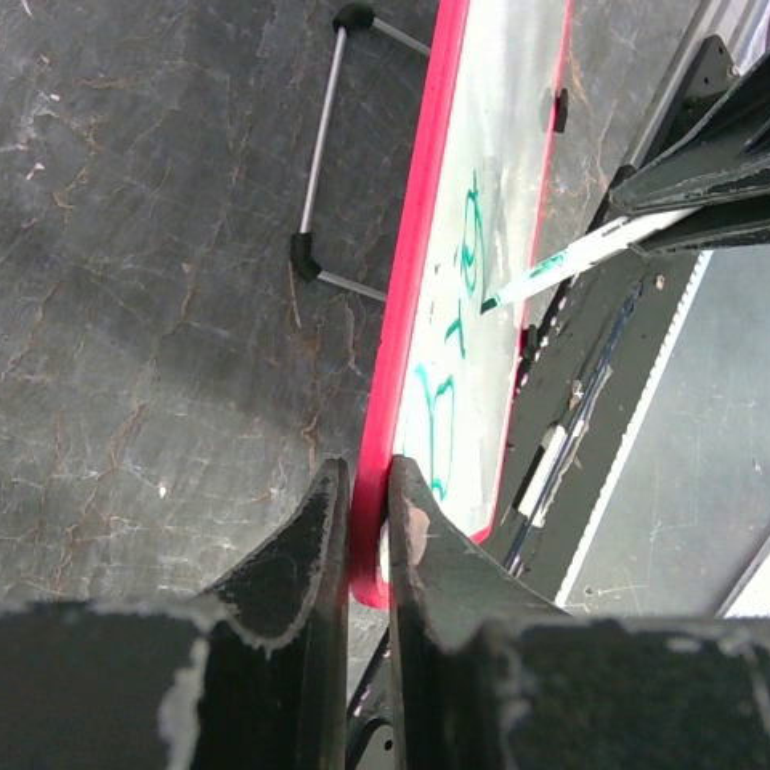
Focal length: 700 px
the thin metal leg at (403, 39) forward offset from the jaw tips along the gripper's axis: 0.333 m.
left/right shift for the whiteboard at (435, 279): Right: 0.015 m.
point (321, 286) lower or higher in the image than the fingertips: Higher.
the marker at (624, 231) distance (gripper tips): 0.127 m.
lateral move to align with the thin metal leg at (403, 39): Right: 0.019 m.
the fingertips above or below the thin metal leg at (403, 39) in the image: Below.
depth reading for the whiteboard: 0.153 m.
